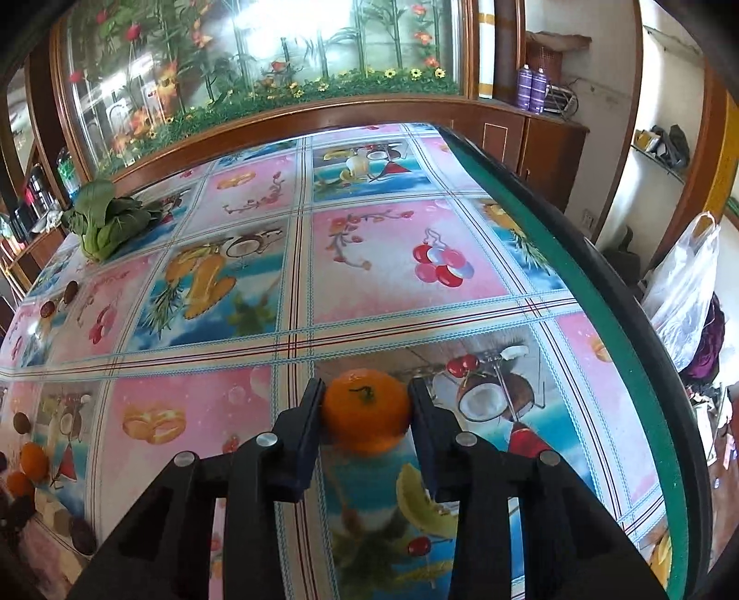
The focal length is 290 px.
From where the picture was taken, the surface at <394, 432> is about 97mm away.
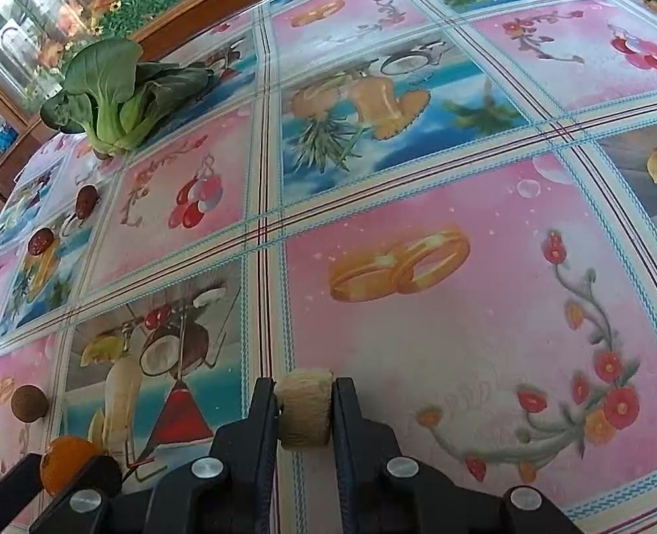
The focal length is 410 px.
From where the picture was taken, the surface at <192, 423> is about 143mm away.
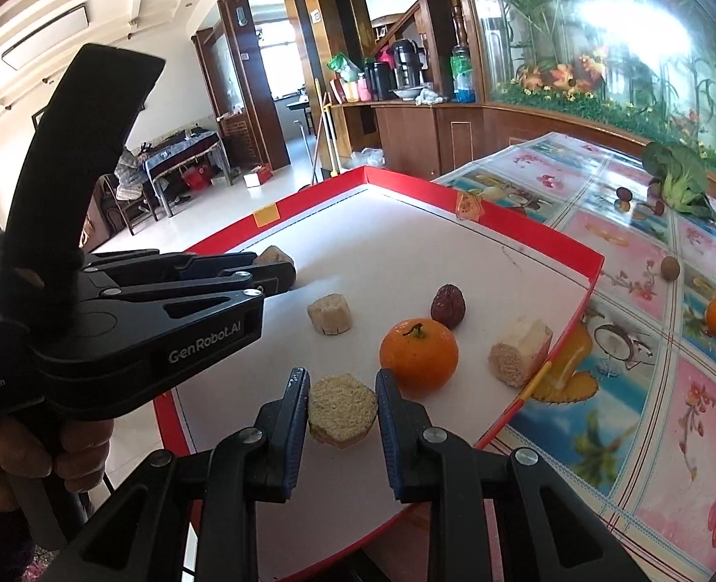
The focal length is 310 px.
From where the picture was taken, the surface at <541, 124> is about 1004mm away.
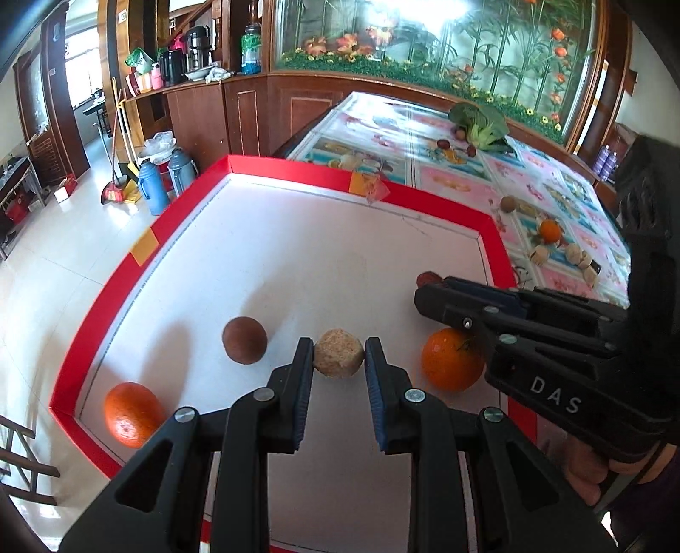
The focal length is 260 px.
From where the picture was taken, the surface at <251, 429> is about 61mm away.
